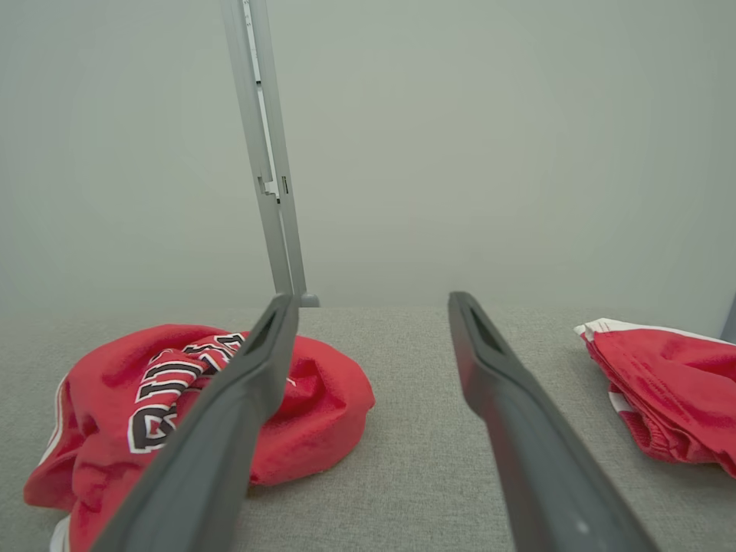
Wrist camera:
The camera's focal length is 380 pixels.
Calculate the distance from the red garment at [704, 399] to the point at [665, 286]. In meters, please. About 0.674 m.
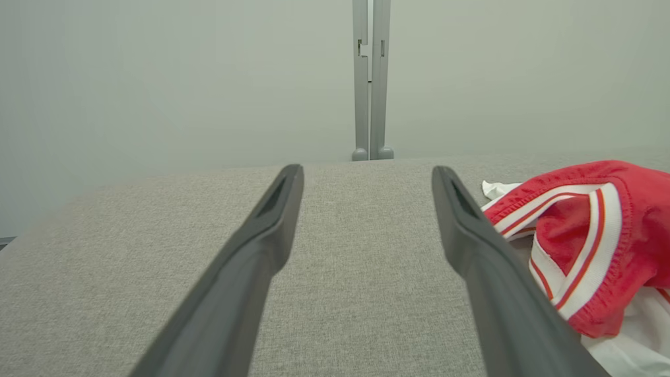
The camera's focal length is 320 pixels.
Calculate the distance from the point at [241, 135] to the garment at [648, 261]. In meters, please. About 0.747 m.
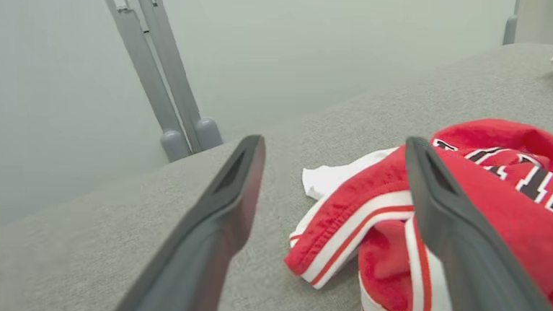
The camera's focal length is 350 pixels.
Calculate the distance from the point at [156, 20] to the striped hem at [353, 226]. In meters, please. About 0.540 m.
